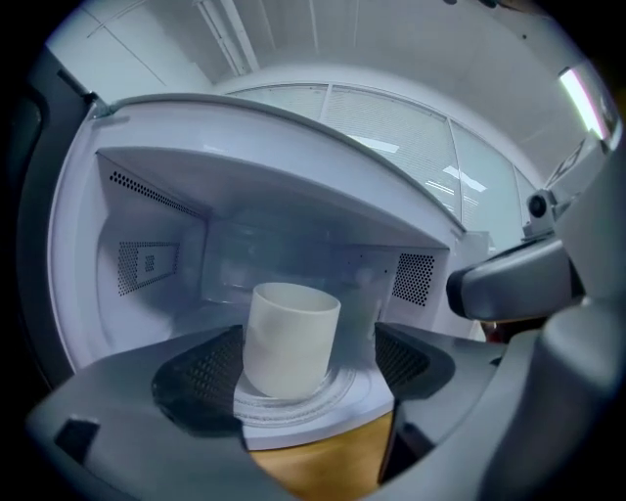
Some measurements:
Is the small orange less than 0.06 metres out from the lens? no small orange in view
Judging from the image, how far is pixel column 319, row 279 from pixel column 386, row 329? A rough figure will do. 0.29 metres
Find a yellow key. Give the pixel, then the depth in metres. yellow key not visible
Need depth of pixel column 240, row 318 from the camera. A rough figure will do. 0.25 metres
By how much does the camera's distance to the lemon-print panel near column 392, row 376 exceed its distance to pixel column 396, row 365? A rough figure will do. no lemon-print panel in view
